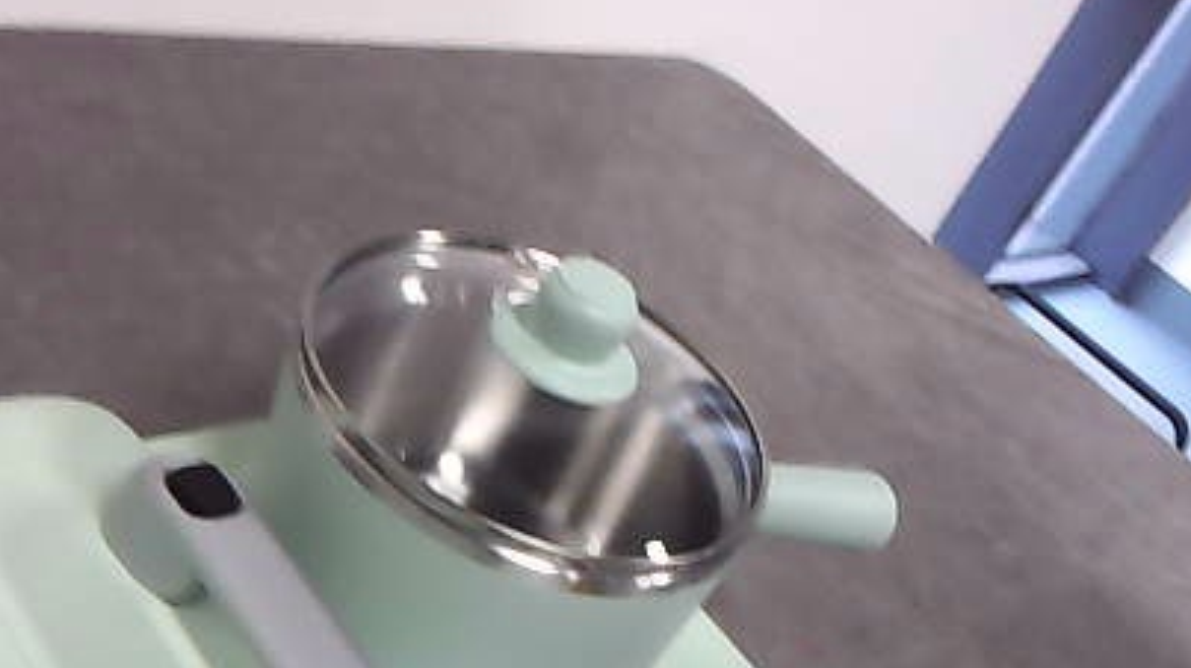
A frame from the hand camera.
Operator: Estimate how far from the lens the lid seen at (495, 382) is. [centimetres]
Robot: 39.9 centimetres, roughly.
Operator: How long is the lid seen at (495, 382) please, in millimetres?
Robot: Looks like 153 millimetres.
